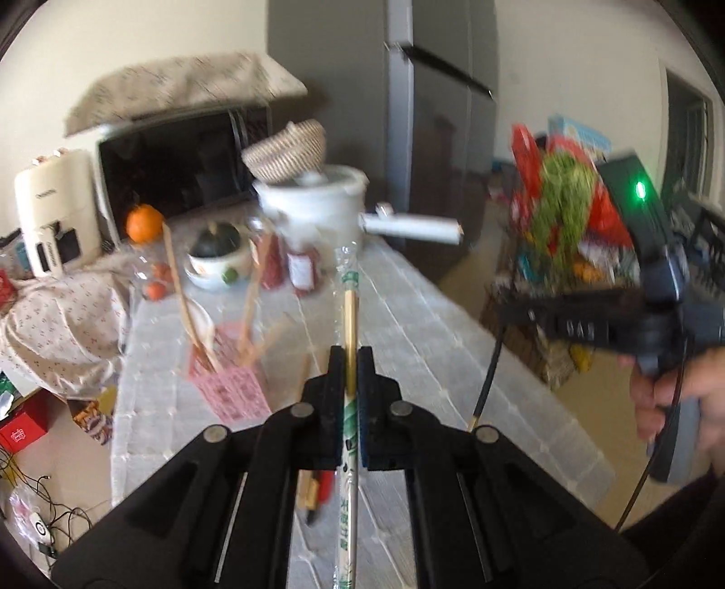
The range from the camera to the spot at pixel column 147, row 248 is 0.443 m.
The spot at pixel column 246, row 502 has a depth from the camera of 0.041 m.
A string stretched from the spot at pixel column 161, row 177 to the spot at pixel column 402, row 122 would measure 0.572 m.
